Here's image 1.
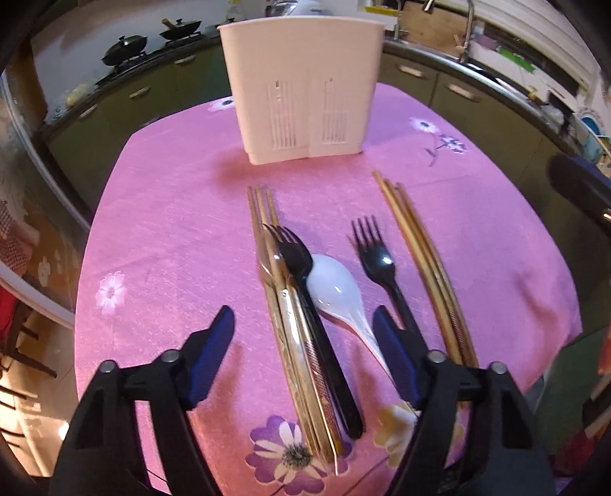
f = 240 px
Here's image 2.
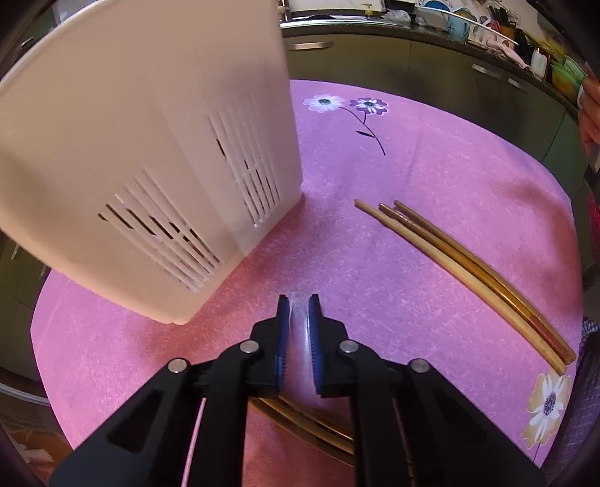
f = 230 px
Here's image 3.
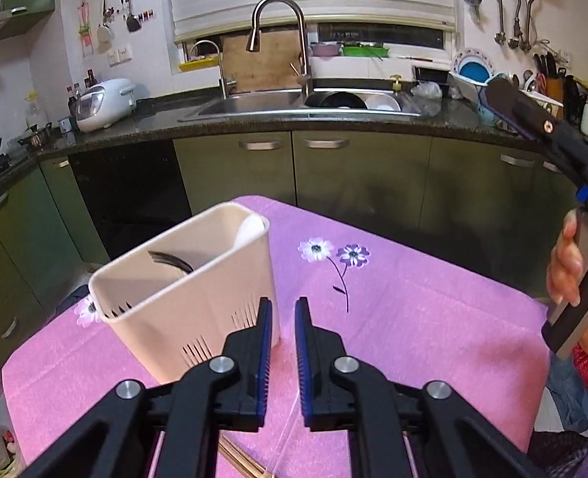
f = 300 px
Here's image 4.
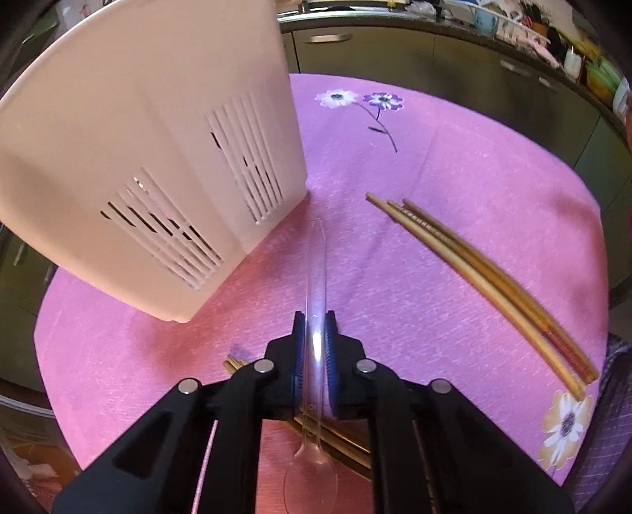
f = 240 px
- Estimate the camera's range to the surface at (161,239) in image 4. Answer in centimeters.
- Roughly 9.1cm
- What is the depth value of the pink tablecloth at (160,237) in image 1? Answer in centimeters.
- Roughly 19.4cm
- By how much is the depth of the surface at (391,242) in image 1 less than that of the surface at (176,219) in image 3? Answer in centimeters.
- 91.5cm
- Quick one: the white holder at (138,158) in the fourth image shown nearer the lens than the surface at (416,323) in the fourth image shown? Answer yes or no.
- Yes
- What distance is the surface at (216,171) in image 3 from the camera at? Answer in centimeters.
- Roughly 94.4cm
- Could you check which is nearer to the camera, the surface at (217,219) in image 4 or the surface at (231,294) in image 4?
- The surface at (217,219) in image 4
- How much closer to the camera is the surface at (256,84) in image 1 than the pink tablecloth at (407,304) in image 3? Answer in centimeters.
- 19.0cm
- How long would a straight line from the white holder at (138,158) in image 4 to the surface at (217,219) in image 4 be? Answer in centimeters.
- Roughly 5.5cm
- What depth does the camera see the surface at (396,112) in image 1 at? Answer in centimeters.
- Roughly 32.7cm
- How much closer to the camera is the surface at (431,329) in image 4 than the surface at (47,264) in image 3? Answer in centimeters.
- 106.3cm
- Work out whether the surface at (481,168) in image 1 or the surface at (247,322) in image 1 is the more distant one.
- The surface at (481,168) in image 1
